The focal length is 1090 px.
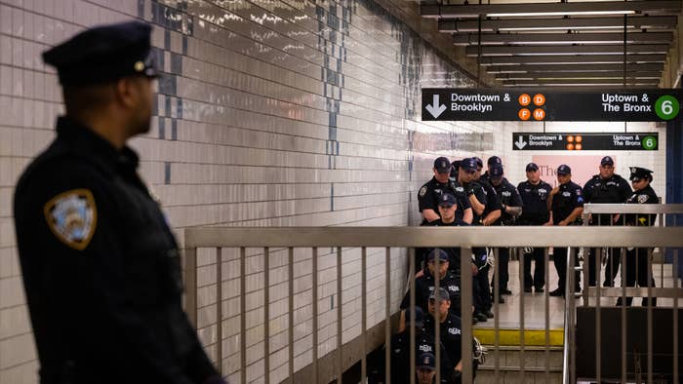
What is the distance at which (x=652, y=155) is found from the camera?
29203mm

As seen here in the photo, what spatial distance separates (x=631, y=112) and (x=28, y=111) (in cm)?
956

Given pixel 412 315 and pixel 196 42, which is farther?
pixel 196 42

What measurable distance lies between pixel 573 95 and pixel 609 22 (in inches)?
65.0

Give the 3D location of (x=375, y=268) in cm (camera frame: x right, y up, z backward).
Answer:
(34, -77, -1097)

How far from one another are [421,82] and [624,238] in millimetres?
9838

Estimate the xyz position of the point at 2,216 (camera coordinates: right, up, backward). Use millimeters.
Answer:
(-1340, -98, -4309)

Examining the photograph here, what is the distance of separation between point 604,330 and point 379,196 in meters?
6.19

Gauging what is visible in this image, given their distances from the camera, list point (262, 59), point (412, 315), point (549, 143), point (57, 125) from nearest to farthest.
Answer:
point (57, 125) < point (412, 315) < point (262, 59) < point (549, 143)

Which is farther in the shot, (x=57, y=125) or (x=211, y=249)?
(x=211, y=249)

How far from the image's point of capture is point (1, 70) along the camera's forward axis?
14.0 ft

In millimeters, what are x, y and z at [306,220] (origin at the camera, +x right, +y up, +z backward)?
(-269, -223, -8461)

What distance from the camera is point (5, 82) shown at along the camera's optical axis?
4301mm

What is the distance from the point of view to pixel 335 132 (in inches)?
369

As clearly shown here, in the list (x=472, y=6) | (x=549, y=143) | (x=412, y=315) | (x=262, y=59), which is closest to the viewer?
(x=412, y=315)

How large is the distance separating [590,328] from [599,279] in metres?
0.85

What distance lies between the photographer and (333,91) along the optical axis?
30.4 feet

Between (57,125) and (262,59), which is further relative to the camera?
(262,59)

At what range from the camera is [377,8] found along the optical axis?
11.1 m

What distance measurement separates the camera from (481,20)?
47.2ft

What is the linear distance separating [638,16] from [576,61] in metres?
4.60

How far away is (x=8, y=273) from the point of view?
439 cm

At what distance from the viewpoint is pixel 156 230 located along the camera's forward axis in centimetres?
219
